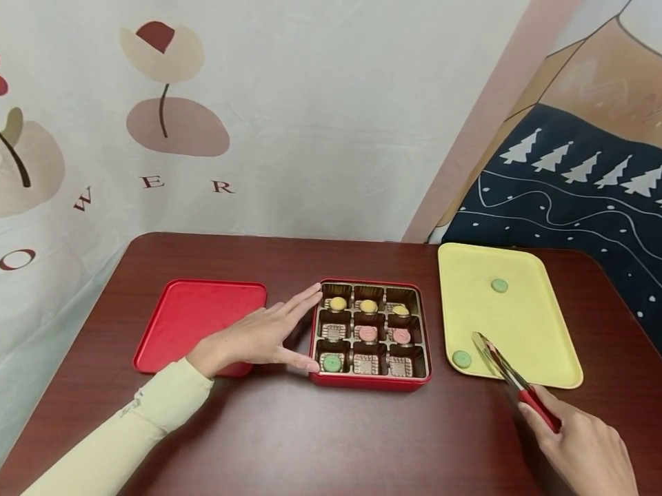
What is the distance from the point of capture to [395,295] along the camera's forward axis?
1.958ft

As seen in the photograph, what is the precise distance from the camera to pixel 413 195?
60.0 centimetres

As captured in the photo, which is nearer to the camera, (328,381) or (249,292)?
(328,381)

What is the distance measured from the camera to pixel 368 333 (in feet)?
1.813

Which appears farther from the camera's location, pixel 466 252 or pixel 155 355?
pixel 466 252

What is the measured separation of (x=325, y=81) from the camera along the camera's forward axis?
1.394 ft

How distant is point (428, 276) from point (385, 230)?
137mm

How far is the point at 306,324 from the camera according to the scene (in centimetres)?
58.3

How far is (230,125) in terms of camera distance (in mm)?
480

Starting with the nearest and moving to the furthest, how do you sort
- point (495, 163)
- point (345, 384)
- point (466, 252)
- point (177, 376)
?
point (177, 376) → point (345, 384) → point (495, 163) → point (466, 252)

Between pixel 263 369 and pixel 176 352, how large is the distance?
14.3 centimetres

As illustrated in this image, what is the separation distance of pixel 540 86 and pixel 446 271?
377 millimetres

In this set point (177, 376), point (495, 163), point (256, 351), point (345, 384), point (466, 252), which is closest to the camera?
point (177, 376)

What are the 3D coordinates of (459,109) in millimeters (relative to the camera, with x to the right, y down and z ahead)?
(181, -217, 456)

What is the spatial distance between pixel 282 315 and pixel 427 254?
366mm

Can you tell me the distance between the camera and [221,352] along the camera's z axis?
0.407m

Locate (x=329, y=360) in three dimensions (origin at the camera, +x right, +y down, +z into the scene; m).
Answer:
(-0.003, 0.197, 0.516)

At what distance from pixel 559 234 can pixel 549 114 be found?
1.060 feet

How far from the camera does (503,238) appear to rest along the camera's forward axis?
721 mm

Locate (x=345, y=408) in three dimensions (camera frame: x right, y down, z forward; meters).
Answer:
(0.021, 0.267, 0.486)

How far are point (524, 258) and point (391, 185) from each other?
0.355 m

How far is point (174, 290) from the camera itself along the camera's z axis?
1.941ft

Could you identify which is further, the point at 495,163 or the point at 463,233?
the point at 463,233
